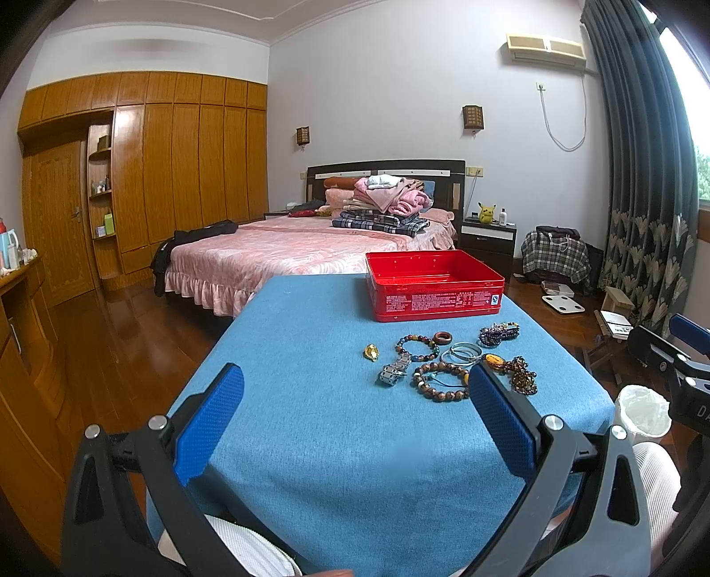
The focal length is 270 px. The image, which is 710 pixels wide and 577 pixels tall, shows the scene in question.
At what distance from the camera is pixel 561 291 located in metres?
1.746

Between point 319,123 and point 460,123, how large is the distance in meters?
1.723

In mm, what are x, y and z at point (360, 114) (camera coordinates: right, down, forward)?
(48, -1978, 2600)

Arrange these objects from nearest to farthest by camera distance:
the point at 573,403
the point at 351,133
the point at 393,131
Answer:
the point at 573,403
the point at 393,131
the point at 351,133

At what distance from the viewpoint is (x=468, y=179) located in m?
2.281

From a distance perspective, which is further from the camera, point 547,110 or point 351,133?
point 351,133

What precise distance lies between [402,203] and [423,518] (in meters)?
1.561

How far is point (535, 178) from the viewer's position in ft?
6.293

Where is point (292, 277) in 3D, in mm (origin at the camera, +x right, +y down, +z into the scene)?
(-166, -36, 694)

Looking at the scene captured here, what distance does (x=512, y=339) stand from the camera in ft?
1.243

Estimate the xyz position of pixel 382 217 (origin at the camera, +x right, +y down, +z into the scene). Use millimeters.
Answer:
(159, -451, 1626)

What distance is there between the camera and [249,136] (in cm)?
314.7

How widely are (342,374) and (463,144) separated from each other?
2.593 meters

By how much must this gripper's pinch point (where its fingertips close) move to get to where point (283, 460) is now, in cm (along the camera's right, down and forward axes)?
(-6.6, 12.0, 7.8)

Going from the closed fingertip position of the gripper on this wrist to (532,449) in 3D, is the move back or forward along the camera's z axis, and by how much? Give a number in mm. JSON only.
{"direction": "back", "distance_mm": 76}

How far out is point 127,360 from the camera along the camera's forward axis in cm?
115.7

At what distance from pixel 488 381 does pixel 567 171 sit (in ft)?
8.817

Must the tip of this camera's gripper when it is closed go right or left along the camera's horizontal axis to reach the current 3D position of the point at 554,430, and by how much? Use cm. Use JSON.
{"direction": "right", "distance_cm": 5.7}

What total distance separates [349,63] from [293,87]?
920mm

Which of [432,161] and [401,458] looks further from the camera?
[432,161]

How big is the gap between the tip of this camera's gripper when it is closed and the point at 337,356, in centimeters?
24.4

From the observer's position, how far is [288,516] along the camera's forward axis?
18.5cm

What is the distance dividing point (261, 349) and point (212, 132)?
3.508 m

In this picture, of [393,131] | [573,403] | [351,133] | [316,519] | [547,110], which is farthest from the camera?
[351,133]

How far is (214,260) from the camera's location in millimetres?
1200

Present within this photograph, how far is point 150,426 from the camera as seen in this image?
57 millimetres

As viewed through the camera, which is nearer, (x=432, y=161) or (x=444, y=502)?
(x=444, y=502)
